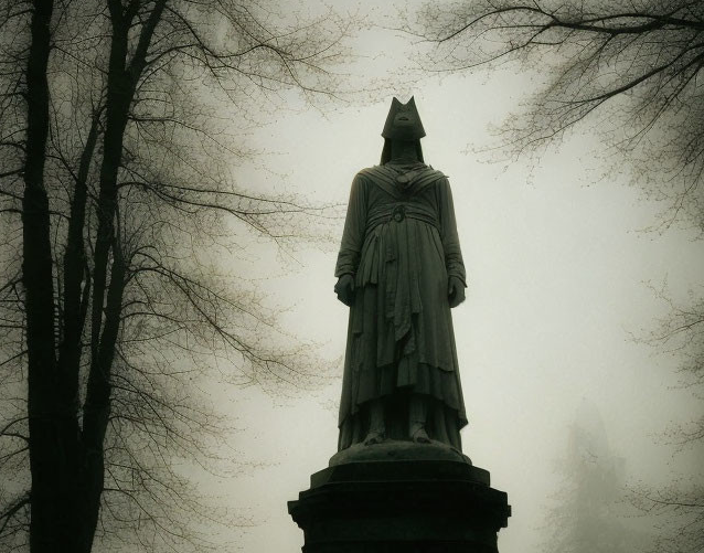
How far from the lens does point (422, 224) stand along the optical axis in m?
7.23

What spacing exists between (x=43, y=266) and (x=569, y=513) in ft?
62.7

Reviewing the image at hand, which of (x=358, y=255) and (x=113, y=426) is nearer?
(x=358, y=255)

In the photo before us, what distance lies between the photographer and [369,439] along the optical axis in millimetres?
6415

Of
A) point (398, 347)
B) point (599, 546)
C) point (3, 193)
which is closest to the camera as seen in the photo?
point (398, 347)

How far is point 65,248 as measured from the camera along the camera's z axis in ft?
31.9

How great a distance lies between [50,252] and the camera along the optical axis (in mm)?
8981

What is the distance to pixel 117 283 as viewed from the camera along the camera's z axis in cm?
1086

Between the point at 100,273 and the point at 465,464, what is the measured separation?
6.09 m

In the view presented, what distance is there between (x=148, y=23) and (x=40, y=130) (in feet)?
8.43

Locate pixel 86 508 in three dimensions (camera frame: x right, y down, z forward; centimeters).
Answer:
(-285, 249, 931)

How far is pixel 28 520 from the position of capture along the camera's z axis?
9847mm

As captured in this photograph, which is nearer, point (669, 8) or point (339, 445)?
point (339, 445)

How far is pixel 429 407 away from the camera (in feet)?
21.9

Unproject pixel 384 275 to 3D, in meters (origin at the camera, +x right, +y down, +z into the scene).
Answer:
(0.26, -0.01, 7.02)

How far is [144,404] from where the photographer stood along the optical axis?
1018 centimetres

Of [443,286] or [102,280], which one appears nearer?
[443,286]

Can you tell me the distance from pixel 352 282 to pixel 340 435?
1256 millimetres

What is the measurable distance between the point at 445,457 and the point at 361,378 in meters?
1.01

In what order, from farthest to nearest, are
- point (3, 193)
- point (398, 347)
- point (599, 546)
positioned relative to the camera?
point (599, 546) → point (3, 193) → point (398, 347)

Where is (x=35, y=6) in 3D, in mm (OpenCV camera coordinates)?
(-3446, -2945, 9583)

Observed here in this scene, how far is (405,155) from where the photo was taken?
774 cm

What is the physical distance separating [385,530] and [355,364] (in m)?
1.49
